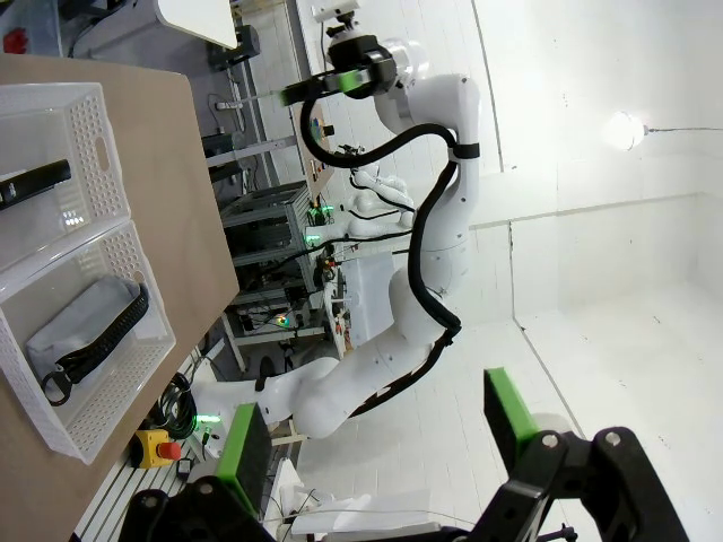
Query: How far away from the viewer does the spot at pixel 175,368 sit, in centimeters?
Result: about 71.7 cm
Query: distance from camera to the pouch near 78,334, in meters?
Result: about 0.433 m
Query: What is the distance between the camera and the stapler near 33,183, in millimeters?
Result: about 365 mm
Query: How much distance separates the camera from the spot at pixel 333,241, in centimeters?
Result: about 261.7 cm
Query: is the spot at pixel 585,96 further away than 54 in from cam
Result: yes
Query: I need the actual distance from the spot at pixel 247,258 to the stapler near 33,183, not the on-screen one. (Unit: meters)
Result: about 2.240 m
